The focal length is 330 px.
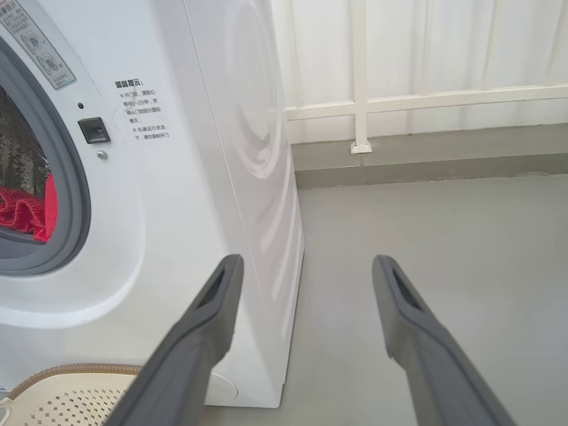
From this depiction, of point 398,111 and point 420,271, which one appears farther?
point 398,111

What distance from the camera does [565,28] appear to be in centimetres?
90.5

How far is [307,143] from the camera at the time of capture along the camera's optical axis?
1.255 meters

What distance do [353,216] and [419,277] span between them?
277 millimetres

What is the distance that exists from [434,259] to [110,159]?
699 mm

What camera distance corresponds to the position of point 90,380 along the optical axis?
0.494m

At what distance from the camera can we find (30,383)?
1.579 feet

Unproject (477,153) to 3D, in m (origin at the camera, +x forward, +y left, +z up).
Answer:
(1.005, -0.614, 0.189)

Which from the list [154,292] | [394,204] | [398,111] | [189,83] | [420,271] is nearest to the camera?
[189,83]

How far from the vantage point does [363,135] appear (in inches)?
43.49

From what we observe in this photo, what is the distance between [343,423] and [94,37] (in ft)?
1.854

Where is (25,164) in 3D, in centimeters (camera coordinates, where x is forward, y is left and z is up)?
(60.7, 47.8, 8.9)

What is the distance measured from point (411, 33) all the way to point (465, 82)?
0.245m

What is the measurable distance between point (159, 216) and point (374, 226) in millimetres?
678

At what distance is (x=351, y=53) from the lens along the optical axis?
1019mm

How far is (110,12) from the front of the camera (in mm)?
225

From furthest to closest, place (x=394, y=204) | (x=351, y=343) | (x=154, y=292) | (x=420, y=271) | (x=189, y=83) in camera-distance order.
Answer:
1. (x=394, y=204)
2. (x=420, y=271)
3. (x=351, y=343)
4. (x=154, y=292)
5. (x=189, y=83)

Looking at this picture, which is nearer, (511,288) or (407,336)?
(407,336)

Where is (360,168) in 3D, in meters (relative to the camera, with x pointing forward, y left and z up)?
(1.058, -0.250, 0.145)

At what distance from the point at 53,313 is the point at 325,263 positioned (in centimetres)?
54.1

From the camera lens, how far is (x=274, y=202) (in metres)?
0.528

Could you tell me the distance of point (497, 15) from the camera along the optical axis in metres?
0.918
